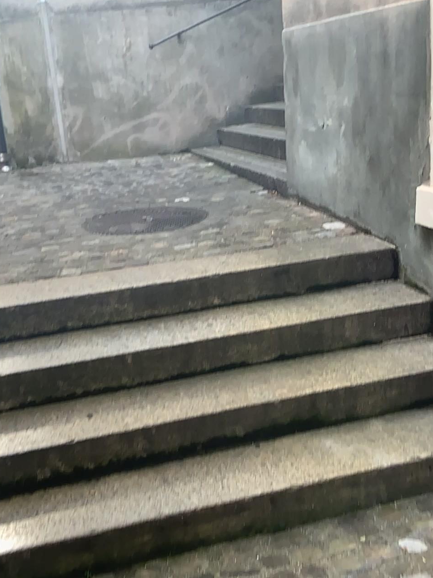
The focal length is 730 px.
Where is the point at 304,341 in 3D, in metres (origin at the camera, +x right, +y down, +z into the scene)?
(0.35, 0.21, 2.92)

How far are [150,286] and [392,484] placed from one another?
1.21 metres

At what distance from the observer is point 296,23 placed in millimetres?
3953

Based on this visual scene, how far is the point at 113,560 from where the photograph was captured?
223cm

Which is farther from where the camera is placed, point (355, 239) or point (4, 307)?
point (355, 239)

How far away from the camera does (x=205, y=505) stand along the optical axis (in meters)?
2.31

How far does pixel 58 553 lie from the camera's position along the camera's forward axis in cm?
220

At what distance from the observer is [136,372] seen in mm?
2750

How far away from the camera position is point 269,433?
2.61 meters

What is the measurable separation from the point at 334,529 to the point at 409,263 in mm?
1331

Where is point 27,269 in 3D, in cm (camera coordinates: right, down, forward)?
(-82, -8, 314)

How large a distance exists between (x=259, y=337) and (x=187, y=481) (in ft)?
2.28

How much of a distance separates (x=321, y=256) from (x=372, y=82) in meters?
0.83

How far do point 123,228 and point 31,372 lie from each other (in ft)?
4.04

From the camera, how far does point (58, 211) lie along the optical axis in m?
4.33

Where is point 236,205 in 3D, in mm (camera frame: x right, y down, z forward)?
(108, -468, 4066)

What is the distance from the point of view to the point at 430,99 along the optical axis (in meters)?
2.82

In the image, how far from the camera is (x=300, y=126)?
4.12m

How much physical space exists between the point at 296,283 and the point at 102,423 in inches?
42.4
